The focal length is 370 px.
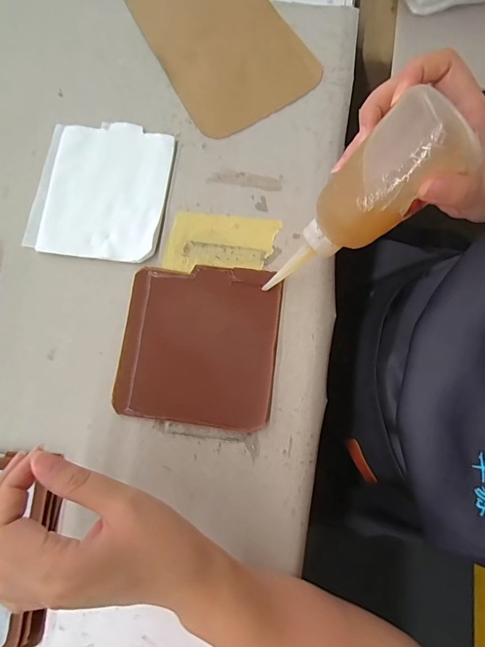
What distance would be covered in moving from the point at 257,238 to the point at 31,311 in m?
0.211

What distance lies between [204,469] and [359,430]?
0.588 feet

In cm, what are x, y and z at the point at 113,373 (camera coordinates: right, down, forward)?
(-11.0, 4.3, 32.0)

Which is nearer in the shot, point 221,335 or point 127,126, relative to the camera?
point 221,335

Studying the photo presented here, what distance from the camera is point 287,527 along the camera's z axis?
0.957 ft

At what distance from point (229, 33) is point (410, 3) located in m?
0.202

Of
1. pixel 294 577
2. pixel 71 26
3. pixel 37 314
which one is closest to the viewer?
pixel 294 577

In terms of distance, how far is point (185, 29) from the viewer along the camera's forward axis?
375 mm

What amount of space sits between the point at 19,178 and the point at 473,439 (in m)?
0.441

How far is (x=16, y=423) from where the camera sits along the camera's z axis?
0.310 m

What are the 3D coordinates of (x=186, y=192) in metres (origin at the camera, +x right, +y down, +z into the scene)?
(-0.053, -0.122, 0.349)

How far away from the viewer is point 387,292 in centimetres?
45.9

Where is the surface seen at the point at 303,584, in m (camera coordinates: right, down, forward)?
(0.044, 0.191, 0.274)

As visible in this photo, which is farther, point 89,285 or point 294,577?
point 89,285

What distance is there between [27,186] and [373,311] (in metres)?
0.396

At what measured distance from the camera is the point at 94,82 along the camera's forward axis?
37.1cm

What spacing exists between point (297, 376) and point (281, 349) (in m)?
0.026

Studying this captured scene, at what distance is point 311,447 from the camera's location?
12.00 inches

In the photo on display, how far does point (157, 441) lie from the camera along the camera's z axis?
1.012ft

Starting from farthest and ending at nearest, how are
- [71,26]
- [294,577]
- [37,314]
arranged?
[71,26] > [37,314] > [294,577]

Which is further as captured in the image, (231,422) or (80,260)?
(80,260)

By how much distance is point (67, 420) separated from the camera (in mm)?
312

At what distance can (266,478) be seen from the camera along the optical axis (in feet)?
0.983
